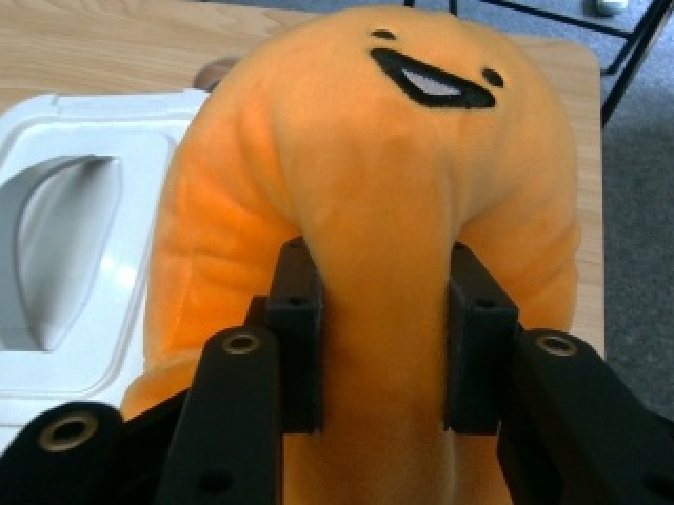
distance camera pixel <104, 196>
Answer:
0.267 m
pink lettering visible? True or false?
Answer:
false
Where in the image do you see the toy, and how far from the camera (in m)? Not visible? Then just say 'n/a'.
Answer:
<384, 348>, 0.084 m
